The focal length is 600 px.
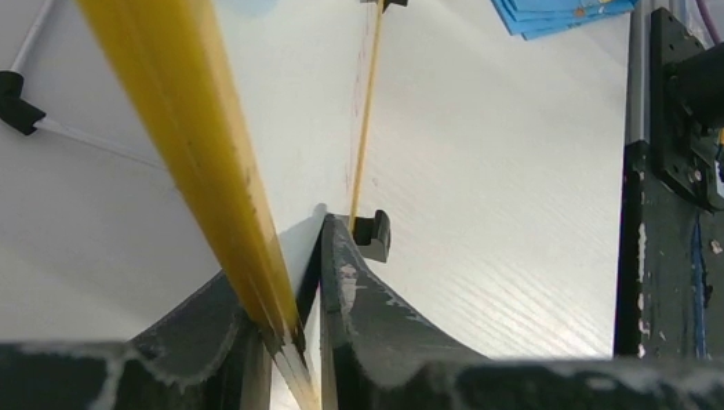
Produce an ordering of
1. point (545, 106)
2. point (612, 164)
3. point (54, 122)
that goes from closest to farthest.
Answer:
1. point (54, 122)
2. point (545, 106)
3. point (612, 164)

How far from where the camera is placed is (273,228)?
0.084 meters

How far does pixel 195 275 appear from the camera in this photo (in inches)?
9.20

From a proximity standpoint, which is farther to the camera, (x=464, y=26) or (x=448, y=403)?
(x=464, y=26)

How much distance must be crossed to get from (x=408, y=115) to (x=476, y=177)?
55 millimetres

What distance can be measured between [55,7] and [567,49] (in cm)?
36.8

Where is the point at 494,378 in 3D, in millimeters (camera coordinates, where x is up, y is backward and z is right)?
(-9, -34, 7)

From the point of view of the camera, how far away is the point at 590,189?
41.8 cm

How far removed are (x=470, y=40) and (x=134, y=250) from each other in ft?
0.866

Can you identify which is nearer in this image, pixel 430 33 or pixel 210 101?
pixel 210 101

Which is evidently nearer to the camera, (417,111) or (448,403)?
(448,403)

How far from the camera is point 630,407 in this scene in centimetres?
3.4

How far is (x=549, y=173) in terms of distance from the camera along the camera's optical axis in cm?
39.6

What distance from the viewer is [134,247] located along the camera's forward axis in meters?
0.222

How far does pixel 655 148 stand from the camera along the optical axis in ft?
1.558

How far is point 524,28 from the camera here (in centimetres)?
43.1

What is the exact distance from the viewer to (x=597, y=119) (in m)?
0.454

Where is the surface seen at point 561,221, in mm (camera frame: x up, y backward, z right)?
(-9, -387, 123)

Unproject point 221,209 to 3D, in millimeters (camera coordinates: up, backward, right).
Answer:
(0, -65, -16)

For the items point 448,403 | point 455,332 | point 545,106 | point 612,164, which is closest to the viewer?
point 448,403

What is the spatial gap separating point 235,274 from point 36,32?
0.648 ft

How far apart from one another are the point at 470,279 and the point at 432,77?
0.395ft

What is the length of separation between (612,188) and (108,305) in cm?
35.2
